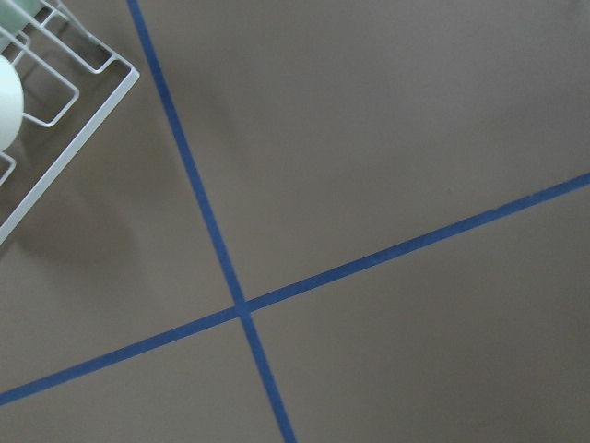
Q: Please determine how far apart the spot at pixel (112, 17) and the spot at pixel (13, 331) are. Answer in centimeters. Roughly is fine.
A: approx 30cm
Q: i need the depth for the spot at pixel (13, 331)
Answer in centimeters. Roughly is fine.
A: Roughly 37cm from the viewpoint.
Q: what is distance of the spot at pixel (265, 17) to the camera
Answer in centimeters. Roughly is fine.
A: About 41cm.
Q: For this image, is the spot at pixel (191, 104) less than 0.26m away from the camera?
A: No.
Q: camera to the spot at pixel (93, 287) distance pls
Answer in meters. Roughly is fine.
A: Around 0.37m.
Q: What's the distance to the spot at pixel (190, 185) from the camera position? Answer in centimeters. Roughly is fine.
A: 38cm.
